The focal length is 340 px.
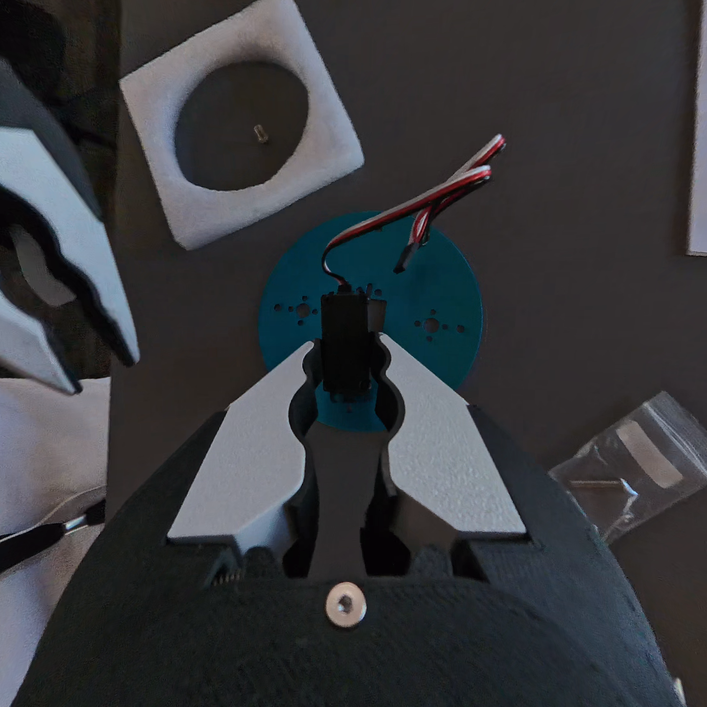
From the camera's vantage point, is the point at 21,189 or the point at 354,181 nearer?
the point at 21,189

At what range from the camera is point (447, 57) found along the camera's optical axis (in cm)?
19.8

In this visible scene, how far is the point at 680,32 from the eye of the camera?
0.179 metres

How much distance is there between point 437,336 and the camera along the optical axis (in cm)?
17.4

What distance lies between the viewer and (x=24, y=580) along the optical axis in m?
0.207

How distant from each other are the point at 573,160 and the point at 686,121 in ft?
0.174

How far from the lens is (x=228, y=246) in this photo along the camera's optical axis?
7.98 inches

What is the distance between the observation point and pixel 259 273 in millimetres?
197

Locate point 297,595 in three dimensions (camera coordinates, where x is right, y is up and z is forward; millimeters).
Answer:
(-9, -37, 49)

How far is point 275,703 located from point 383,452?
48 mm

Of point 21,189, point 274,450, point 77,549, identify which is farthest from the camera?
point 77,549

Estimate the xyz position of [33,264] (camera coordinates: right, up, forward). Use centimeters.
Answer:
(-15.0, 4.1, 15.9)

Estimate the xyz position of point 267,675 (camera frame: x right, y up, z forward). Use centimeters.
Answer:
(-1.1, -4.2, 4.1)

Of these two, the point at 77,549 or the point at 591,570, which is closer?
the point at 591,570

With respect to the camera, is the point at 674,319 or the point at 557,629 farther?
the point at 674,319

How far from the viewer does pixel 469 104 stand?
0.628 ft

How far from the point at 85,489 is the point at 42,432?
5.1 centimetres

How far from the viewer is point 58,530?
0.213 metres

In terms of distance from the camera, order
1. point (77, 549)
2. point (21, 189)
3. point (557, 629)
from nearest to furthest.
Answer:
1. point (557, 629)
2. point (21, 189)
3. point (77, 549)

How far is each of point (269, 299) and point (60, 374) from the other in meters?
0.099

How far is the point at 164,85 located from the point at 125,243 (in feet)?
0.318

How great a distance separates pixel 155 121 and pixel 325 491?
0.780 ft

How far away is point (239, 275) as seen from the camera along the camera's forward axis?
0.199 meters
